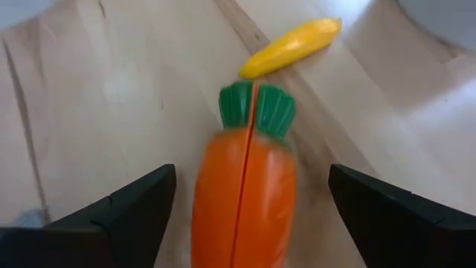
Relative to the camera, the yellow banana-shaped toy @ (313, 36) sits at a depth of 13.1 cm.
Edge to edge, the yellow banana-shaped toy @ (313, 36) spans 1.4 cm.
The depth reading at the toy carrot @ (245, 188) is 7.7 cm.
